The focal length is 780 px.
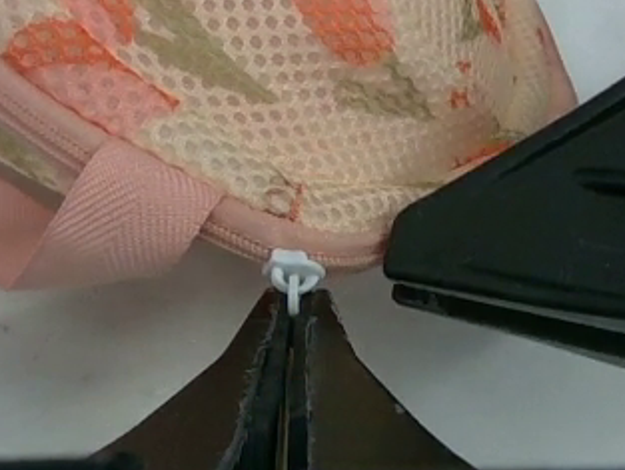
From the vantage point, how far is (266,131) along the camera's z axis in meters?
0.140

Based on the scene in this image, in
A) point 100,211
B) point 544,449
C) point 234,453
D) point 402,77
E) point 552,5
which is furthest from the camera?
point 552,5

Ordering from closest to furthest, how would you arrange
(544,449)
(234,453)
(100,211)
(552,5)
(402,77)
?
(234,453) → (100,211) → (402,77) → (544,449) → (552,5)

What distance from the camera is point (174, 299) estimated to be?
212 mm

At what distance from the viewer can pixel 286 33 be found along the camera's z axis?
5.49 inches

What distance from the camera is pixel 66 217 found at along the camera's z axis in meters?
0.127

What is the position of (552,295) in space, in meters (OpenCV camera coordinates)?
(0.039, 0.010, 0.125)

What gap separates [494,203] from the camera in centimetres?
13.1

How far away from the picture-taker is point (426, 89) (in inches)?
6.04

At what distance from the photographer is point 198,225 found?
129 millimetres

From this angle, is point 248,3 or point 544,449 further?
point 544,449

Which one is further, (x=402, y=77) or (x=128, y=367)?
(x=128, y=367)

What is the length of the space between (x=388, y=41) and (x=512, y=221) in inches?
1.71

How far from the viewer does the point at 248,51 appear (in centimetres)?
13.9

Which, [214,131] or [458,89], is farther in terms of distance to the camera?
[458,89]

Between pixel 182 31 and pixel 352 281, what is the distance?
0.116m

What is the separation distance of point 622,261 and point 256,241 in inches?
2.35

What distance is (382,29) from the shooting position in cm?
14.6

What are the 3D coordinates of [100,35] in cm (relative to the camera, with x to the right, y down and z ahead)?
(-3.6, -3.4, 13.1)

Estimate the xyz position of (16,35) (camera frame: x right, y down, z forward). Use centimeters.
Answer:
(-4.8, -3.2, 12.6)

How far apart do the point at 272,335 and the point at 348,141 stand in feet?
0.145

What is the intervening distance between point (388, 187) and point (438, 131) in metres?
0.019

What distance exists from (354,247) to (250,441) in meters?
0.056
